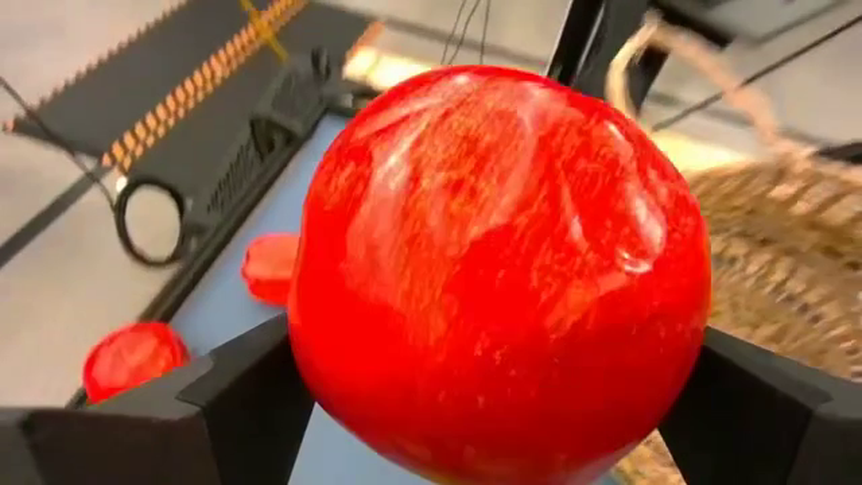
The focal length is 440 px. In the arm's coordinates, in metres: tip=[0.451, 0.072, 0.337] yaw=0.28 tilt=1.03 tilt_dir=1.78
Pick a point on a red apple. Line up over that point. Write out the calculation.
Red apple: pixel (499, 271)
Where the gripper would land: (474, 322)
Gap right in the picture ≈ -0.006 m, after correcting for the viewing angle (in raw pixels, the point is right of the landing spot)
Gap up in the picture ≈ -0.017 m, after correcting for the viewing angle (in raw pixels, the point is above the landing spot)
Picture right, in the arm's axes = (cos(yaw), sin(yaw)) = (cos(0.28), sin(0.28)) = (0.961, 0.276)
Picture up, in the arm's axes = (-sin(yaw), cos(yaw)) = (-0.276, 0.961)
Move = gap right * picture right + gap up * picture up = -0.006 * (0.961, 0.276) + (-0.017) * (-0.276, 0.961) = (-0.001, -0.018) m
New position = tip + move = (0.451, 0.072) + (-0.001, -0.018) = (0.450, 0.054) m
Length of the move = sqrt((-0.001)^2 + (-0.018)^2) = 0.018 m
Lined up before moving (within 0.02 m)? 0.018 < 0.02, so yes
